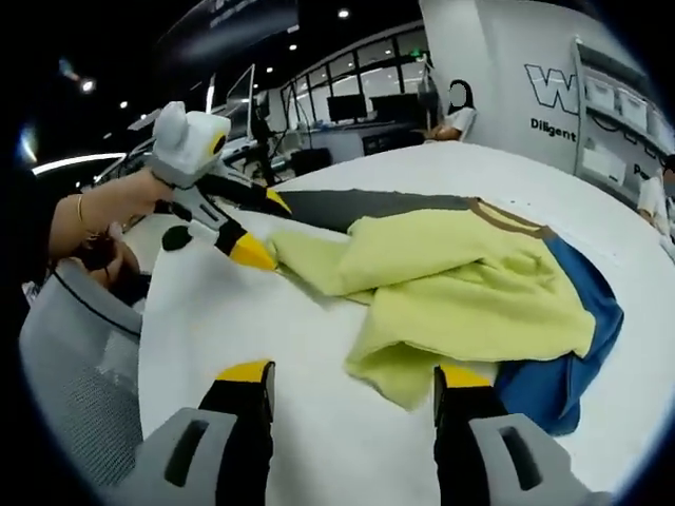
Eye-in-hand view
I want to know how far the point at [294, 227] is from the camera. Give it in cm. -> 32.6
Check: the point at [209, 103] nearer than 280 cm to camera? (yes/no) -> No.
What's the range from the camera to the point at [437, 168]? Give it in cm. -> 48.2
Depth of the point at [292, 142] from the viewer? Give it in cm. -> 433.1
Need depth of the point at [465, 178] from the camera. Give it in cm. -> 41.0
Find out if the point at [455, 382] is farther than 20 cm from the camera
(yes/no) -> No.
